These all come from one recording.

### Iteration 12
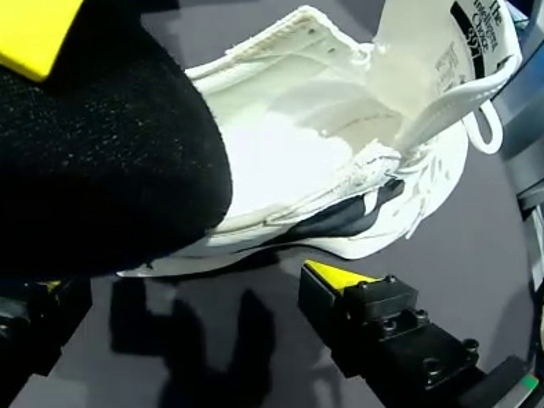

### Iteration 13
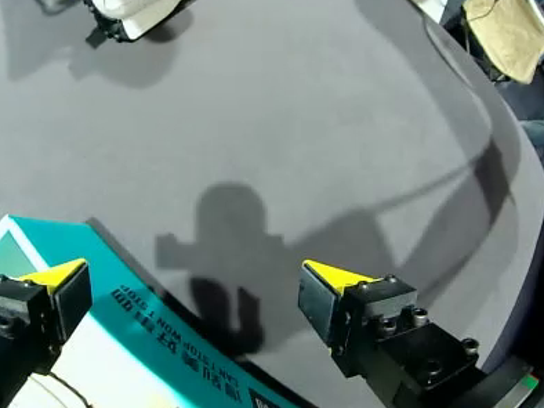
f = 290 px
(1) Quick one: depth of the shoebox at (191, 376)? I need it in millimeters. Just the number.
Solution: 176
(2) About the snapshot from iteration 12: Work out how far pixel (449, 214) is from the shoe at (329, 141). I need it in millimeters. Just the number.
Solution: 140
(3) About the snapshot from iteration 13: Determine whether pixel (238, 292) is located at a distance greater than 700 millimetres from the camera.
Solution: no
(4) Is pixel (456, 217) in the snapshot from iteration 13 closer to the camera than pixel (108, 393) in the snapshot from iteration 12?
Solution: no
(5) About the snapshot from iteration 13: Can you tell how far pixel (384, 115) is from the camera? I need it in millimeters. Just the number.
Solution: 351
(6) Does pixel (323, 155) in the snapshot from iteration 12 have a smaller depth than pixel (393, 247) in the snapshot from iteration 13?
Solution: yes
